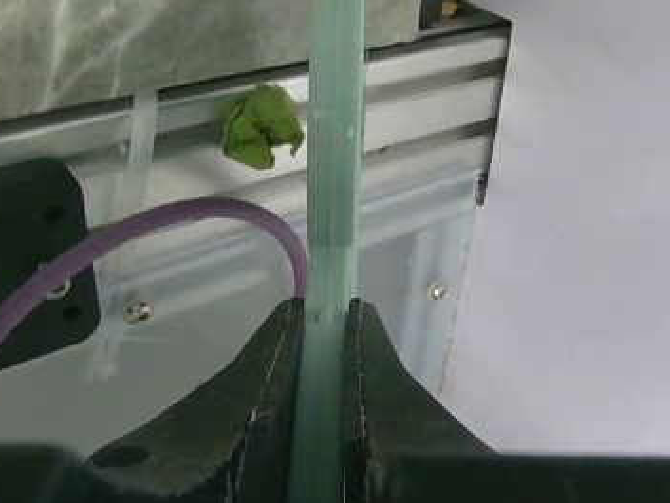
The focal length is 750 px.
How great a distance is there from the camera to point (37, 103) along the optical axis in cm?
22.4

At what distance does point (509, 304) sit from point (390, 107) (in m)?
0.133

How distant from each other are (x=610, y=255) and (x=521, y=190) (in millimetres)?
53

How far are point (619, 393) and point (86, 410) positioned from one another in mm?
233

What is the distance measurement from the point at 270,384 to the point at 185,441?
0.020 metres

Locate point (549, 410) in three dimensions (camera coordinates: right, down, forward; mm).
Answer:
(110, 82, 384)

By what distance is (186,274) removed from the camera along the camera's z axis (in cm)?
29.1

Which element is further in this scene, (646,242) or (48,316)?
(646,242)

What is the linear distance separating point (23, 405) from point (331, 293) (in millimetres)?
192

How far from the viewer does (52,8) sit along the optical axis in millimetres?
212

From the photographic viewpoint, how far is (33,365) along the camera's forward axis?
10.75 inches

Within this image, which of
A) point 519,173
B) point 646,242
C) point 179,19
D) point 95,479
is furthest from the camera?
point 519,173

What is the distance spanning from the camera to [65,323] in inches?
10.42

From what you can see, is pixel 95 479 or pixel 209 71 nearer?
pixel 95 479

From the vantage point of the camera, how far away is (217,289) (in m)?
0.304

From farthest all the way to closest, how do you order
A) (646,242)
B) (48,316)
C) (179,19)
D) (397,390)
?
(646,242)
(48,316)
(179,19)
(397,390)

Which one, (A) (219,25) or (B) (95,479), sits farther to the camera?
(A) (219,25)

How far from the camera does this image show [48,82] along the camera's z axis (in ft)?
0.732

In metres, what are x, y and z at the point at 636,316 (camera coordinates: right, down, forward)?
(0.130, 0.028, 0.319)

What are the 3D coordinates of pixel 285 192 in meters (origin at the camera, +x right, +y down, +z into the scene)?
(-0.019, -0.024, 0.296)

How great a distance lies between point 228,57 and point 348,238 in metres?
0.138

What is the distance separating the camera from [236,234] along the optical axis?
0.964 feet

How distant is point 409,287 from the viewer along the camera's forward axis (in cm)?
37.9
